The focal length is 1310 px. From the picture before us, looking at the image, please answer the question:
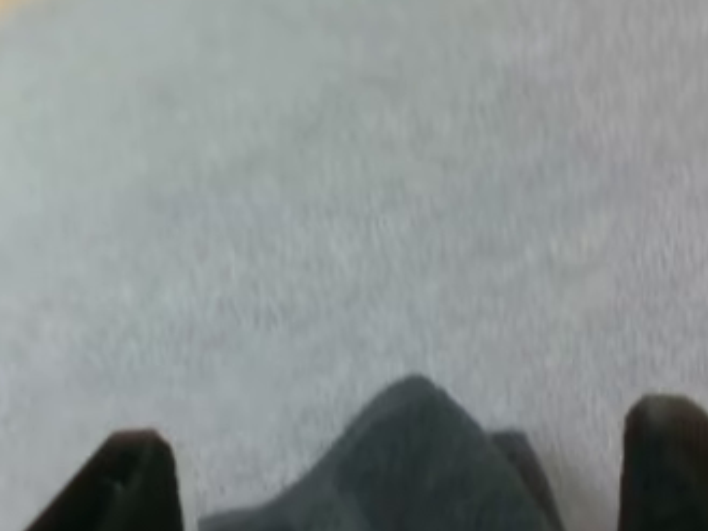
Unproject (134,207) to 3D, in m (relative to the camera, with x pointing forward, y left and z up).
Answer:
(0.546, 0.092, 0.024)

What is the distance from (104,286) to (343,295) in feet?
0.34

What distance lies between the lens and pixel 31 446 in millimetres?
515

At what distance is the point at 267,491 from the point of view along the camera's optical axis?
1.578 feet

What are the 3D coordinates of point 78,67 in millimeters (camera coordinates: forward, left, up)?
(584, 124, 89)

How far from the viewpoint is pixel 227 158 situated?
543 millimetres

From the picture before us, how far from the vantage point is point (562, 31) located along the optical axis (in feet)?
1.71

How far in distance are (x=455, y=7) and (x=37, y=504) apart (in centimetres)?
25.9

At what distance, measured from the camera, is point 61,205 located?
0.56 meters

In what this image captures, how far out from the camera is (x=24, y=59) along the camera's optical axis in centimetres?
59.5

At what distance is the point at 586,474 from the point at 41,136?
0.918ft

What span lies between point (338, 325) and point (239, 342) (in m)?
0.04

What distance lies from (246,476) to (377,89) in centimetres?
16.6

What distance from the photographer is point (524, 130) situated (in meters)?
0.51

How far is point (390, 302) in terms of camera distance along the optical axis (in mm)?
497

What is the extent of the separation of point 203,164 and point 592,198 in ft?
0.53

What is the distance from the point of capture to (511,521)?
419mm

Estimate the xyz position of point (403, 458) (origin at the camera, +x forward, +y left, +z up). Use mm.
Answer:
(436, -16, -64)
